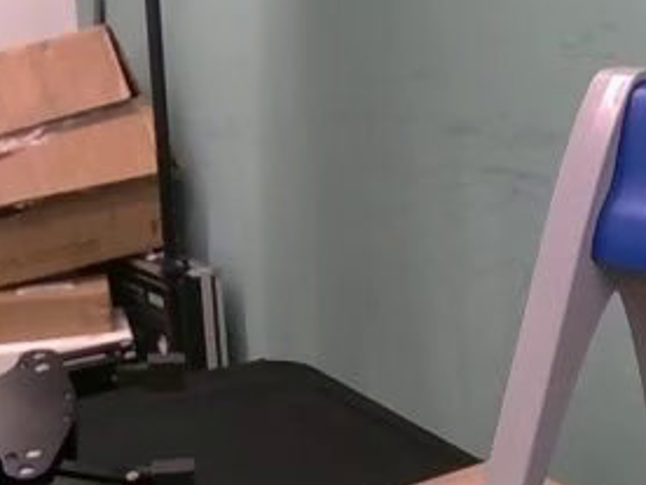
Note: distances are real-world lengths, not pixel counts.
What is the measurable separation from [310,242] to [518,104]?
22.25 inches

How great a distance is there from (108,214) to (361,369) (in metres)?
0.711

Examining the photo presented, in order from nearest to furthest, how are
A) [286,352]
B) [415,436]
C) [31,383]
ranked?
[31,383] < [415,436] < [286,352]

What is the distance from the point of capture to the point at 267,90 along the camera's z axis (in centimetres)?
153.4

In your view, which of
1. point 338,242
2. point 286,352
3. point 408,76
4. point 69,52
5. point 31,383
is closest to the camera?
point 31,383

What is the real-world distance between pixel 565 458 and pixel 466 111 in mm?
407

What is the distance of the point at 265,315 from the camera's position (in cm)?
167.3

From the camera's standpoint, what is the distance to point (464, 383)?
3.728ft

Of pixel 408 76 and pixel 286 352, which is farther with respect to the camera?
pixel 286 352

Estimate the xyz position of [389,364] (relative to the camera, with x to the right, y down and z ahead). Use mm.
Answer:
(96, 173, 1301)

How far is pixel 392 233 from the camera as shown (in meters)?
1.247

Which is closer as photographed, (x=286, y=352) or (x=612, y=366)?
(x=612, y=366)

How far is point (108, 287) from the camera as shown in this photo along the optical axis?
180.2 centimetres

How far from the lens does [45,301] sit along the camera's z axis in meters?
1.756

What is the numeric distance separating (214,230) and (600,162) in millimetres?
1545

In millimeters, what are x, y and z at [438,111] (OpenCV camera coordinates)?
(141, -158, 1113)

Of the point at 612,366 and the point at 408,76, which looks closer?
the point at 612,366

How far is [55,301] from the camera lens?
5.770ft

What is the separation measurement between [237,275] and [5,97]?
21.33 inches

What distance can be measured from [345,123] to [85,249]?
751 mm

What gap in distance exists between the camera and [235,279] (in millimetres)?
1779

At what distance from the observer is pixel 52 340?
1.754 metres

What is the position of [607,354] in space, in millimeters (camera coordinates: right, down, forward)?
(285, 113, 899)
